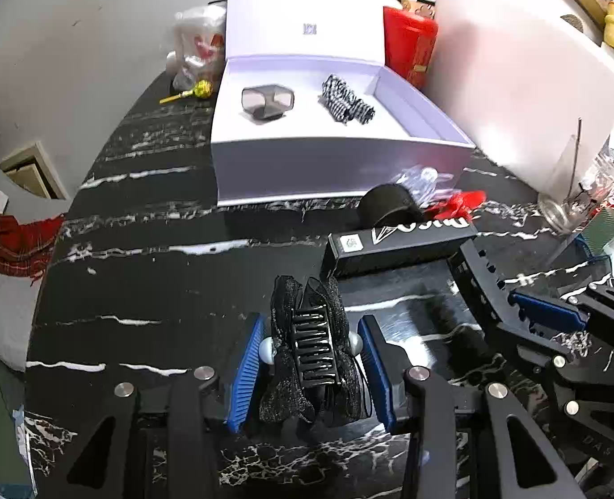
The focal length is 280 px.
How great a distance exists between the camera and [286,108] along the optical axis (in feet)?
0.92

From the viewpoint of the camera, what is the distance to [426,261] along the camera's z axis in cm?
19.4

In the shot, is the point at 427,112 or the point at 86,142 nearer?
the point at 427,112

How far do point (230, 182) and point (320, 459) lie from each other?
7.45 inches

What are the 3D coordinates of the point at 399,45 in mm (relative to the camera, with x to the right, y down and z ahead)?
(137, -303, 307)

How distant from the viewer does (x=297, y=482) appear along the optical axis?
104mm

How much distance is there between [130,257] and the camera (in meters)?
0.17

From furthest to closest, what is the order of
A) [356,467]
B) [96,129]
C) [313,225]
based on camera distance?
[96,129] → [313,225] → [356,467]

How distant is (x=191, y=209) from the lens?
20.4cm

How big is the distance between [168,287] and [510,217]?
329 mm

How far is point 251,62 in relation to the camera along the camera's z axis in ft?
0.97

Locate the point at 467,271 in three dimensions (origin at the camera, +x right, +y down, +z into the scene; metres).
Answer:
(0.091, 0.013, 0.137)

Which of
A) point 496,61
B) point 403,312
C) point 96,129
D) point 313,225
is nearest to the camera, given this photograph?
point 403,312

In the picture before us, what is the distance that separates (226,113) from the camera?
11.43 inches

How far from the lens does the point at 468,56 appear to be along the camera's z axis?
0.27 meters

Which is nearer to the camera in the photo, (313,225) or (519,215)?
(313,225)

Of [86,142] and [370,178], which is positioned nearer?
[370,178]

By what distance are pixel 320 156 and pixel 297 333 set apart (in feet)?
0.44

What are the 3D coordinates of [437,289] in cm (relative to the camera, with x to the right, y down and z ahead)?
(9.4, 2.9, 18.0)

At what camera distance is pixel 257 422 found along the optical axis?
122 millimetres

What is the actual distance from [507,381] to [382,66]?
1.326ft

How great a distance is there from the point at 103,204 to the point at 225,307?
16.3 cm

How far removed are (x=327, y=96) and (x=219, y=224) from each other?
0.23 meters
